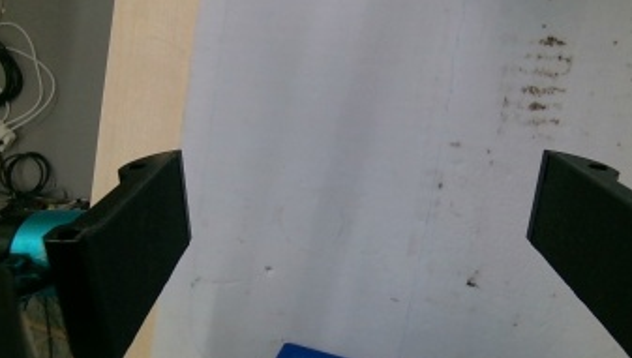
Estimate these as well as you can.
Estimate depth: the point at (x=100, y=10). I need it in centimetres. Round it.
122
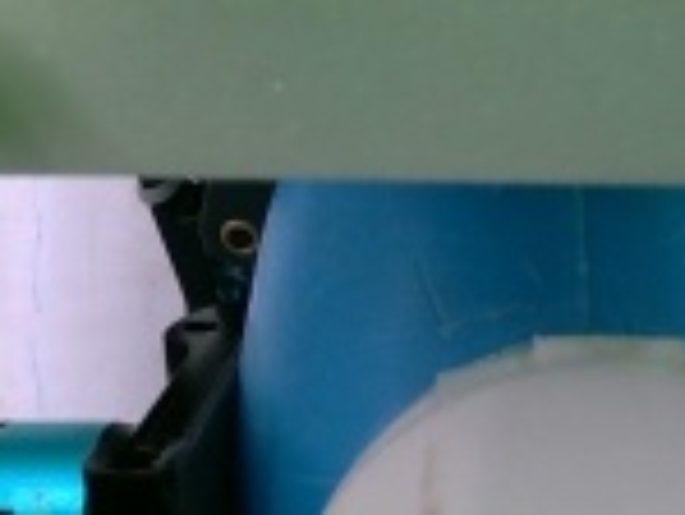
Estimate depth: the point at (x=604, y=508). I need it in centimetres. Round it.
6
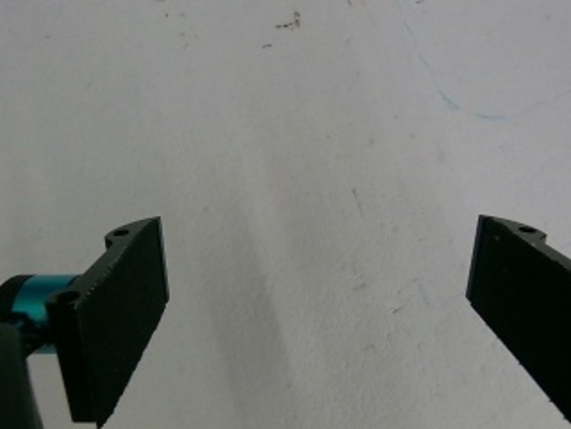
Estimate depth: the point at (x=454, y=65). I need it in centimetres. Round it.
21
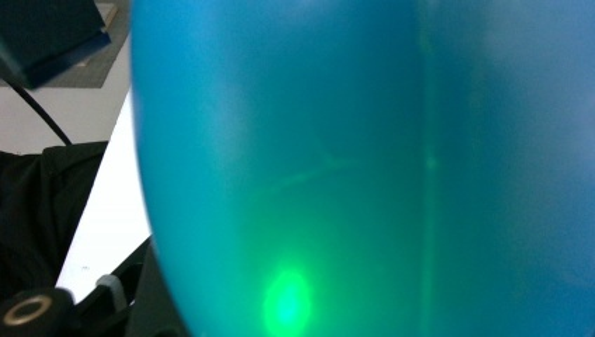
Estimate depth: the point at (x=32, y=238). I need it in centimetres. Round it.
28
